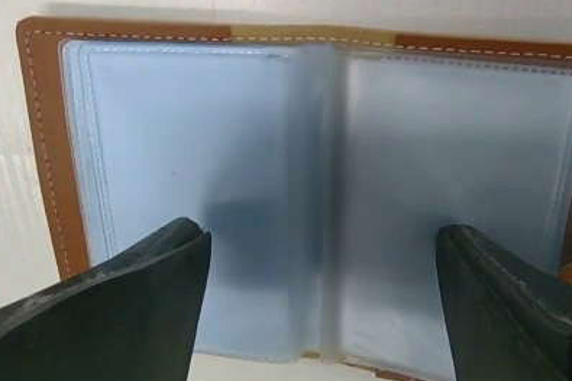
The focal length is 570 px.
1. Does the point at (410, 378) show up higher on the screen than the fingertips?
no
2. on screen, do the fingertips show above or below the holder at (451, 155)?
below
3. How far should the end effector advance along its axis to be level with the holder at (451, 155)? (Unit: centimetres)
around 1.3 centimetres
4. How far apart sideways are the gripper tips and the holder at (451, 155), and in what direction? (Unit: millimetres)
32 millimetres right
